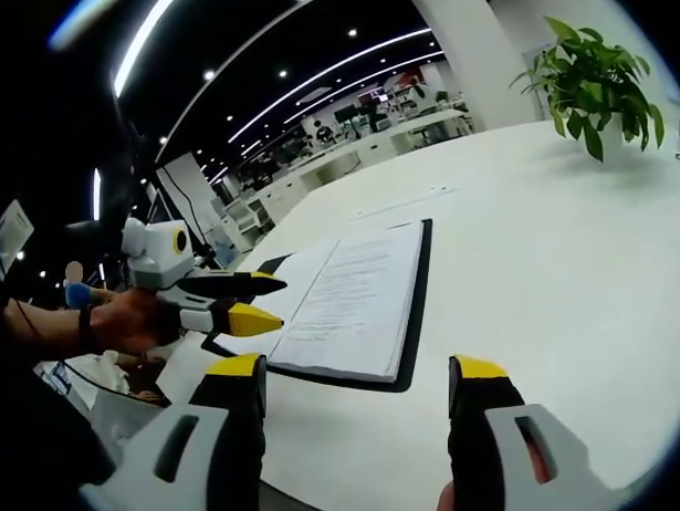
depth margin the point at (x=222, y=158) over the point at (x=544, y=310) - 4.67 m.
the point at (x=323, y=415) or the point at (x=358, y=183) in front - The point at (x=323, y=415).
depth reading for the point at (x=202, y=214) - 3.89 m.
the point at (x=374, y=418)–the point at (x=323, y=415) distance - 0.06 m.
depth to the point at (x=358, y=80) - 4.93 m.
Euclidean the point at (x=222, y=158)–the point at (x=544, y=310) - 6.09 m.
